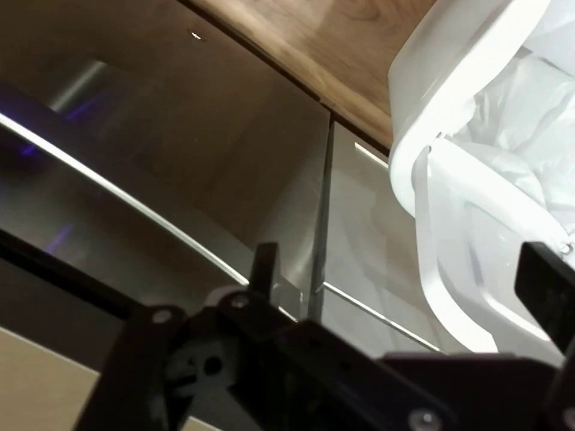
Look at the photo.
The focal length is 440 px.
Q: Please tell me the depth of the spot at [150, 161] as seen from the camera.
A) 29.5 cm B) 45.9 cm
A: B
Q: Please identify which of the spot at [561, 197] and the spot at [131, 250] is nearest the camera.
A) the spot at [131, 250] B) the spot at [561, 197]
A: A
Q: depth from camera for the spot at [392, 292]
A) 82.9 cm B) 130.3 cm C) 52.7 cm
A: C
Q: Which lies at a shorter distance from the camera: the spot at [547, 64] or the spot at [8, 402]?
A) the spot at [547, 64] B) the spot at [8, 402]
A: B
Q: i need the depth for the spot at [0, 94]
A) 30.3 cm B) 63.8 cm
A: A
Q: Measure the straight-line distance from the spot at [547, 64] to the spot at [131, 250].
A) 32.9 cm B) 73.0 cm C) 49.0 cm D) 108.9 cm
A: B
